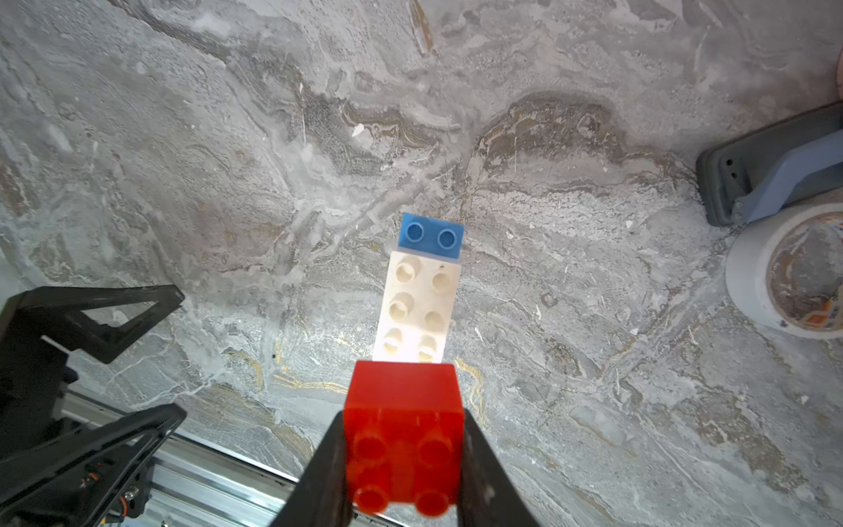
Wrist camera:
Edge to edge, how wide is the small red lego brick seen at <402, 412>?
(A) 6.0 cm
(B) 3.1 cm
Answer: (B)
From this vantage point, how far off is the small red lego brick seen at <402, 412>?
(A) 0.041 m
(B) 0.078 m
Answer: (B)
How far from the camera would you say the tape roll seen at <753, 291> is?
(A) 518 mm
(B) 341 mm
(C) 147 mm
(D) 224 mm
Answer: (D)
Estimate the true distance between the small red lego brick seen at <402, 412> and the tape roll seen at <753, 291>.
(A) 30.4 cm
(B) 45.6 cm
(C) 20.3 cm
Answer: (A)
